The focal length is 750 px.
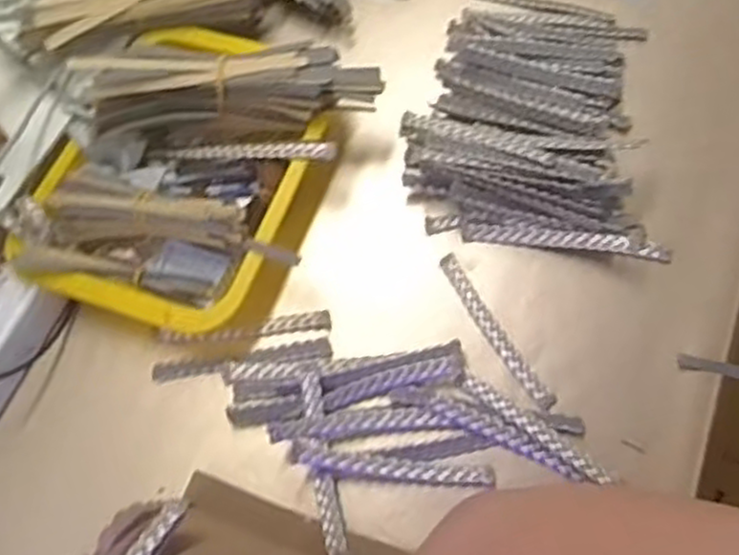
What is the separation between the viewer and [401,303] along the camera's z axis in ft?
1.89

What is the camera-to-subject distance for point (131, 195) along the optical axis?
59.0cm

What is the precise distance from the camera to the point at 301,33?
28.04 inches

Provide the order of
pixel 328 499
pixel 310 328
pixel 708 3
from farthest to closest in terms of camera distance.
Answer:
pixel 708 3 → pixel 310 328 → pixel 328 499

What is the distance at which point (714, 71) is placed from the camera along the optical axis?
24.44 inches

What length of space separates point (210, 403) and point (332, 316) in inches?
4.24

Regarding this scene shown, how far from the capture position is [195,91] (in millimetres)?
616

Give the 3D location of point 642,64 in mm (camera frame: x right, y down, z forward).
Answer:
(238, -185, 630)

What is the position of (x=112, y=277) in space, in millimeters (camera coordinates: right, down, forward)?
(-188, -1, 571)

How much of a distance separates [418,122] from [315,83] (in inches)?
3.40

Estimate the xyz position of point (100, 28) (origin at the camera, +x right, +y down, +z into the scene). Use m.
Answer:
(-0.228, -0.214, 0.654)

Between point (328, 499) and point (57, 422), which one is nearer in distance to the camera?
point (328, 499)

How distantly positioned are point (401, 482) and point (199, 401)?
16.1 centimetres

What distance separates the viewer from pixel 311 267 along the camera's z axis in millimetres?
596

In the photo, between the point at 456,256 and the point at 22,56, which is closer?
the point at 456,256

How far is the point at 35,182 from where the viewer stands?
603mm

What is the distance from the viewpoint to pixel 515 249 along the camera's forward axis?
57.7cm

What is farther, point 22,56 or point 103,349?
point 22,56

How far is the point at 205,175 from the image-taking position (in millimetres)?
638

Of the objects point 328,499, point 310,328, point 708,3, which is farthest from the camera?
point 708,3

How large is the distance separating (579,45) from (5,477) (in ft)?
1.84

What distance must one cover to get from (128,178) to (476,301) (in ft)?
0.96

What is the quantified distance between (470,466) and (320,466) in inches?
4.00
